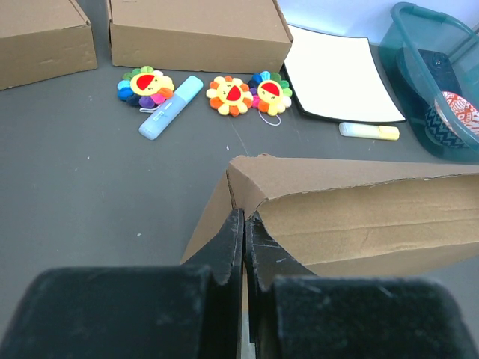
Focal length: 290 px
### How far to go forward till I'm level with the box seen at (46, 34)? (Unit: centimeters) Digits only.
24.0

### Please estimate the fingertips' distance from the blue marker seen at (165, 114). (Unit: centimeters) Digits only.
26.3

### Figure out whether the orange-and-yellow flower toy seen at (230, 96) lies left or right of the hand.
left

### Tell the distance of the fingers tips to the rainbow flower toy seen at (144, 87). (Unit: centimeters) Digits only.
29.3

### How far should I advance the hand so its fingertips are level with the orange-and-yellow flower toy seen at (230, 96)? (Unit: centimeters) Digits only.
27.3

### What's the sideways correction so the jaws line up with the box seen at (46, 34)? (Unit: centimeters) Digits only. Count right as positive.
-21.8

